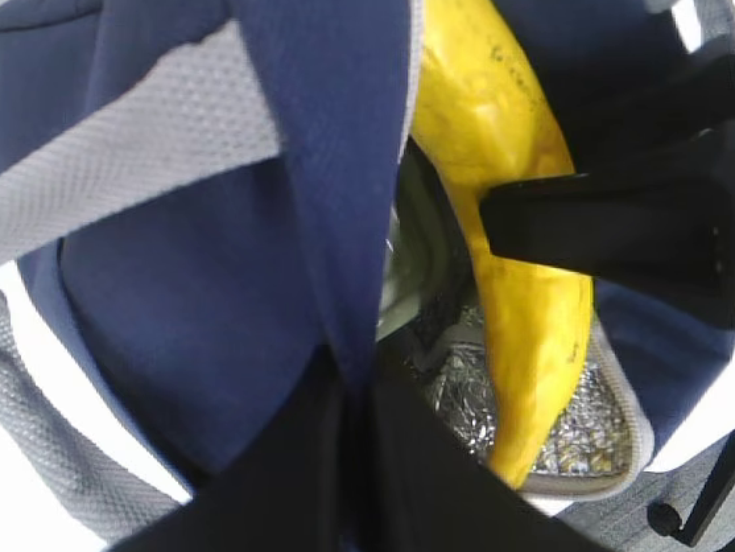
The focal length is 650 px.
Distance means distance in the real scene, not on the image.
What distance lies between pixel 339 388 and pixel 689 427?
0.44 metres

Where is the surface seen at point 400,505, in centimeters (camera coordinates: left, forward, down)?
(-0.3, 7.0, 2.4)

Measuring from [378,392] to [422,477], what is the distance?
0.92 inches

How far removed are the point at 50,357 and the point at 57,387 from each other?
15 millimetres

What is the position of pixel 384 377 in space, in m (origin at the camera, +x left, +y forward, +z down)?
(-0.003, 0.104, 0.016)

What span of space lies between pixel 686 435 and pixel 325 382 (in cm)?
44.4

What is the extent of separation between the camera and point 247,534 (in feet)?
0.20

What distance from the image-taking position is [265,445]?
3.24 inches

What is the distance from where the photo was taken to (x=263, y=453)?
0.08 meters

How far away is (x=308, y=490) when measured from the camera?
0.07m

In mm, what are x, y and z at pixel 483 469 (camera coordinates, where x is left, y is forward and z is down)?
(-14, 80, 23)

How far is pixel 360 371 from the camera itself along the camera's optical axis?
10.4cm

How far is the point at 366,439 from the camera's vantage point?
0.332ft

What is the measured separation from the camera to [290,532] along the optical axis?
2.45 inches

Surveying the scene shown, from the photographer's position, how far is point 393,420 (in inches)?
3.56

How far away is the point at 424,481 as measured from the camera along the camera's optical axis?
0.248 feet
